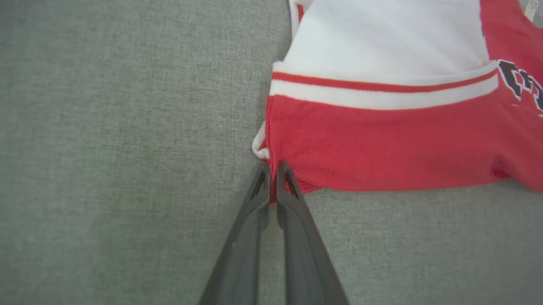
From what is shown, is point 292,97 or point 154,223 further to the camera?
point 292,97

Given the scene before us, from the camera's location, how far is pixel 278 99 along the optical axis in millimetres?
106

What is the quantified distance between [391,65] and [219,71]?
10.2 centimetres

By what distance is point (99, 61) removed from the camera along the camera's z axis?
9.1 centimetres

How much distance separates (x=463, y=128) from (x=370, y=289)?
112mm

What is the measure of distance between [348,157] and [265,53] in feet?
0.23

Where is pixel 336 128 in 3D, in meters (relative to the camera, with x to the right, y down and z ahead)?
(0.034, -0.009, 0.110)

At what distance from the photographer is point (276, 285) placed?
92mm

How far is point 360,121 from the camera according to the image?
114 millimetres

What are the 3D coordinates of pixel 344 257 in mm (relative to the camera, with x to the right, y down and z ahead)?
(37, 56, 103)

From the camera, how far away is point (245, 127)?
101 millimetres

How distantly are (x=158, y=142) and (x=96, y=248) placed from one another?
0.156 feet

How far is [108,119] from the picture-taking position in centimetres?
8.8

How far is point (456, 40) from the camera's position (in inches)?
5.55

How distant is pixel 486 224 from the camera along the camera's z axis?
126 mm

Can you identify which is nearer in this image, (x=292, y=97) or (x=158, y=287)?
(x=158, y=287)

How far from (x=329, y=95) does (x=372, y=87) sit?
2.8 cm

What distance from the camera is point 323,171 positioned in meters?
0.10

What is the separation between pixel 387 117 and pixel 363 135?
20mm

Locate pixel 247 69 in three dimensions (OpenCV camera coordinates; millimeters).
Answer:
(-12, -39, 107)
